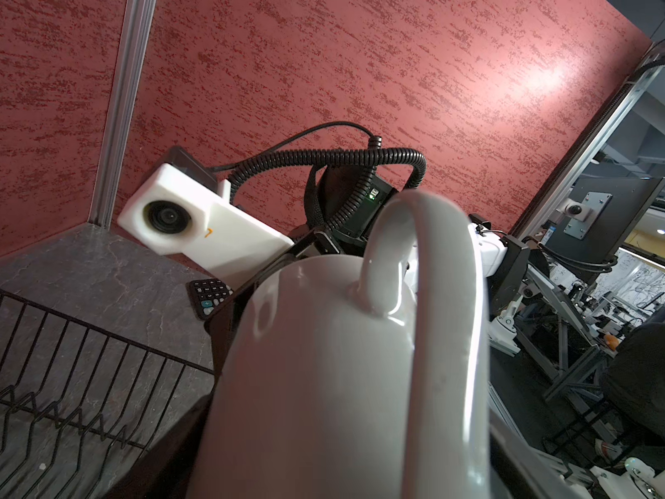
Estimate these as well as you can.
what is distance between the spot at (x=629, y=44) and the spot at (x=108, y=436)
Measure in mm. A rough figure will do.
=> 1185 mm
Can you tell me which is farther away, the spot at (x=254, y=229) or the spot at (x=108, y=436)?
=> the spot at (x=108, y=436)
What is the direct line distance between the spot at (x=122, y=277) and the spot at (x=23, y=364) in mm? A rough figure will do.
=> 224 mm
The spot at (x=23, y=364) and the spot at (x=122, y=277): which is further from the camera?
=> the spot at (x=122, y=277)
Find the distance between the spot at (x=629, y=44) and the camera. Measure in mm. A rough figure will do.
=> 611 mm
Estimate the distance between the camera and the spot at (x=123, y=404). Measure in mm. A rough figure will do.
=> 420 mm
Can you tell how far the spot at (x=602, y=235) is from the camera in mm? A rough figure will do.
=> 620 mm
